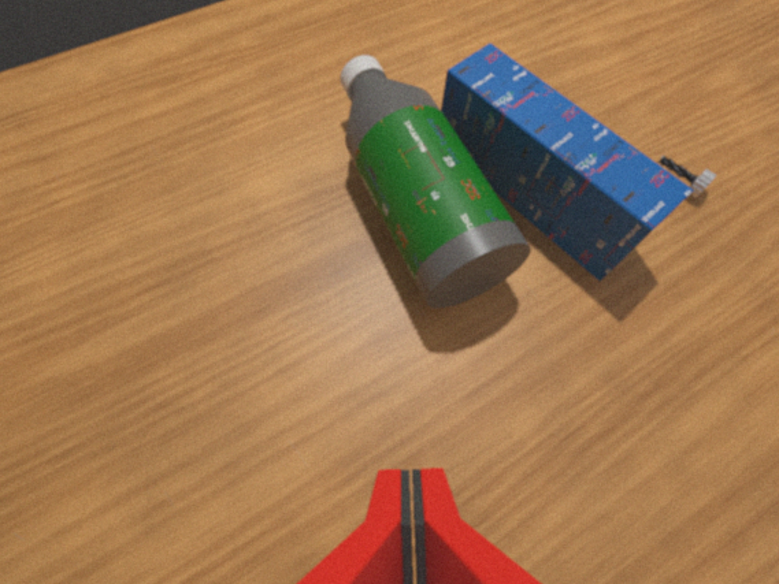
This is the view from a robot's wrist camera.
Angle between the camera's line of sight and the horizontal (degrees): 67
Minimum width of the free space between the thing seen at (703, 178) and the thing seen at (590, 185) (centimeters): 5.9
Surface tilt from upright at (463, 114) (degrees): 0
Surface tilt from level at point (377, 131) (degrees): 37
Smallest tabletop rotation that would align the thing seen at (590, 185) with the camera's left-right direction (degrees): 49
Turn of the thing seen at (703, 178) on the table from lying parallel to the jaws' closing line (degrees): 45
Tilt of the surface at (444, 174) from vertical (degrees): 90
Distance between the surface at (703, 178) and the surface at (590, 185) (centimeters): 11.9
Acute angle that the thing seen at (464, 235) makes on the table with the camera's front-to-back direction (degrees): 27
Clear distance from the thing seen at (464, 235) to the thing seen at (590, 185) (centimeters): 0.6
